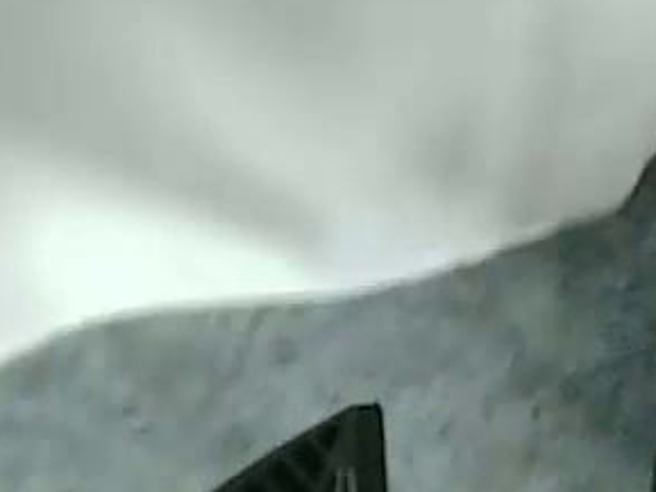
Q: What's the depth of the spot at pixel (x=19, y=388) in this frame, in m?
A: ~0.157 m
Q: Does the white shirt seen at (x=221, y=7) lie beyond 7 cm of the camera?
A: yes
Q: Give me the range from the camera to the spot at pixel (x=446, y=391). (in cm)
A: ~16.9 cm
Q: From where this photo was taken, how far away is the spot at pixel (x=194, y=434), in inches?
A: ~6.7 in
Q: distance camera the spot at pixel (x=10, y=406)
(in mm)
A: ~159 mm
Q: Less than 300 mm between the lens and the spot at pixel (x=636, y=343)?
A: yes
